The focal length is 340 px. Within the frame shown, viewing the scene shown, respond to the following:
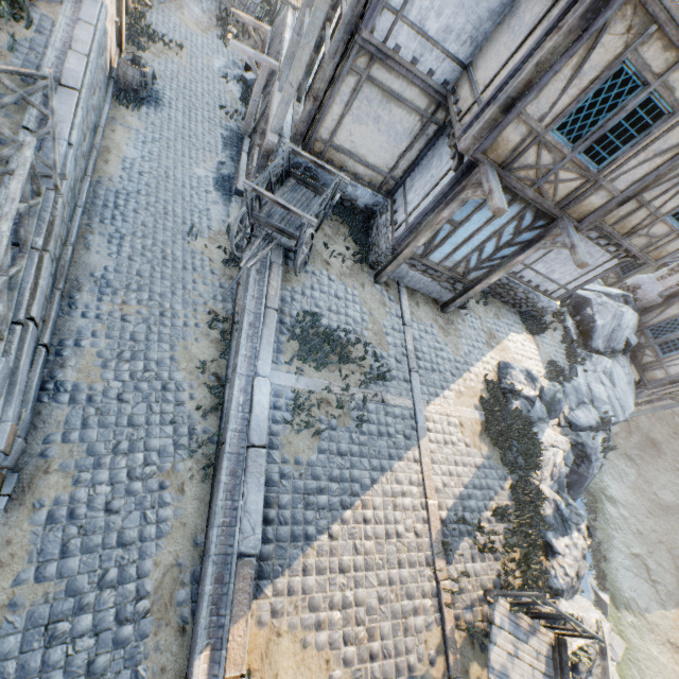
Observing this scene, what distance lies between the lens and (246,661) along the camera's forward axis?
15.5ft

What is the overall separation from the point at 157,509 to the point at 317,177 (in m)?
8.88

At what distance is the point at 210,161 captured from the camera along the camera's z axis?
13164mm

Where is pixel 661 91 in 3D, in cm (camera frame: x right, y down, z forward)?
(557, -429, 588)

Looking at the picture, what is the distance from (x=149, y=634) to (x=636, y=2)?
11654 mm

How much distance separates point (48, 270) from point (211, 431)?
4138mm

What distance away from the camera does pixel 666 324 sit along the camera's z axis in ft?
53.3

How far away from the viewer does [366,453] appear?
24.0 feet

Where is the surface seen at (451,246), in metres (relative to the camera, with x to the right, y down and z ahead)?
(3.08, -2.55, 9.34)

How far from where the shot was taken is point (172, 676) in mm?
4770

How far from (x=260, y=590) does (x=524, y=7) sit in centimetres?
1120

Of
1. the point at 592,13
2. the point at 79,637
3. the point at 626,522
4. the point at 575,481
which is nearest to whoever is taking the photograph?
the point at 79,637

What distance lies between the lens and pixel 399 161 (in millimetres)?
9555

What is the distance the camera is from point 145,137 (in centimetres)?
1219

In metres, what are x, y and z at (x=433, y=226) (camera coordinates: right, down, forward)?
(2.26, -2.72, 8.16)

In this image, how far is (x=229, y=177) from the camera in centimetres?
1310

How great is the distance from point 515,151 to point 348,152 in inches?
170

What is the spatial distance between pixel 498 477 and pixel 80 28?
15.7 meters

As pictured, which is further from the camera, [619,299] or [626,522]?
[626,522]

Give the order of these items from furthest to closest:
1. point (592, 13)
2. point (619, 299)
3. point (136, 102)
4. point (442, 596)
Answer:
point (619, 299) → point (136, 102) → point (442, 596) → point (592, 13)

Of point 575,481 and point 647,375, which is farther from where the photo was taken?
point 647,375

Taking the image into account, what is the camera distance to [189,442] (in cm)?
671

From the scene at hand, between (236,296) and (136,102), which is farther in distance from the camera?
(136,102)
